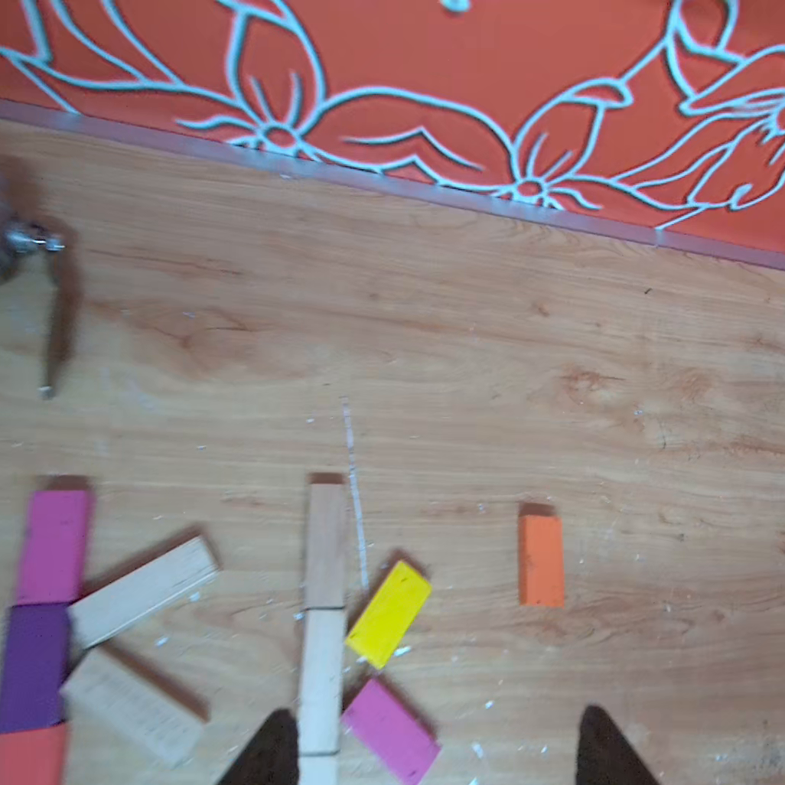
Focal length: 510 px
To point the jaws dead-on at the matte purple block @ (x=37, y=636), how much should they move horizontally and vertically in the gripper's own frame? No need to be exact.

22 centimeters left and 13 centimeters down.

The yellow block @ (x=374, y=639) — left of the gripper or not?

Yes.

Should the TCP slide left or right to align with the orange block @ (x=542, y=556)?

Right.

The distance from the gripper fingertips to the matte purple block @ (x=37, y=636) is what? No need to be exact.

About 29 centimeters.

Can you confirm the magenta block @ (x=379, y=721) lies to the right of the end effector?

No.

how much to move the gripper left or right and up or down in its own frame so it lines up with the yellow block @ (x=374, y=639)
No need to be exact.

4 centimeters left and 16 centimeters down.

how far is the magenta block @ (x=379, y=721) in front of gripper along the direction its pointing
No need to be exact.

About 15 centimeters.

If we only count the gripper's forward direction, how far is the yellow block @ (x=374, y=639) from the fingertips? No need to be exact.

About 18 centimeters.

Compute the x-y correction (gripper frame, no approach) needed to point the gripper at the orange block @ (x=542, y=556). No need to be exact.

8 centimeters right and 15 centimeters down.

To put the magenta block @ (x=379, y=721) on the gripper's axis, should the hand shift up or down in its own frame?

Down.

